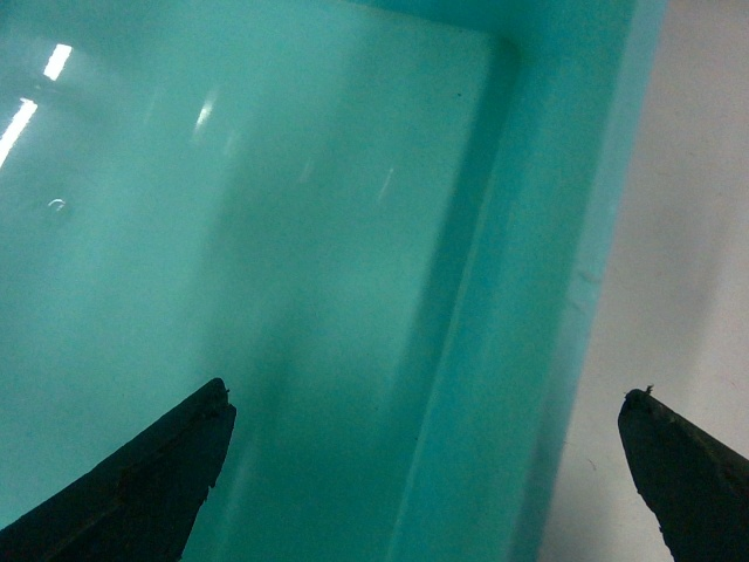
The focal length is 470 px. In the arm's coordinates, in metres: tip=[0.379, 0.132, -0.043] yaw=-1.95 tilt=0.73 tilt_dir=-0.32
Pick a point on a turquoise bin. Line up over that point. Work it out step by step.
Turquoise bin: pixel (339, 207)
Spot straight below the gripper: (421, 392)
Offset right in the picture ~ -0.029 m
Offset up in the picture ~ 0.064 m
Picture right, in the arm's axes = (cos(yaw), sin(yaw)) = (cos(-1.95), sin(-1.95)) = (-0.370, -0.929)
Picture up, in the arm's axes = (-sin(yaw), cos(yaw)) = (0.929, -0.370)
Move = offset right * picture right + offset up * picture up = -0.029 * (-0.370, -0.929) + 0.064 * (0.929, -0.370) = (0.070, 0.003) m
Target = tip + move = (0.379, 0.132) + (0.070, 0.003) = (0.449, 0.135) m
Distance to move = sqrt(0.070**2 + 0.003**2) = 0.070 m
Lined up before moving (within 0.02 m)? 0.070 >= 0.02, so no
